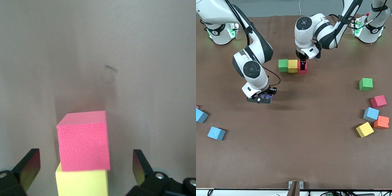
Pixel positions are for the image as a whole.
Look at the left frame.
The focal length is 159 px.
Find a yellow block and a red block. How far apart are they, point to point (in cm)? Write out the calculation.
Yellow block: pixel (82, 183), depth: about 19.2 cm
Red block: pixel (83, 140), depth: about 18.0 cm
Gap in the image plane: about 5.6 cm
Depth gap = 19.2 - 18.0 = 1.2 cm
Straight-line distance = sqrt(gap in the image plane^2 + depth gap^2) = sqrt(5.6^2 + 1.2^2) = 5.7 cm
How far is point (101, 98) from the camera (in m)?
0.235
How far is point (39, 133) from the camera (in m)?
0.248
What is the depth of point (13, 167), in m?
0.257
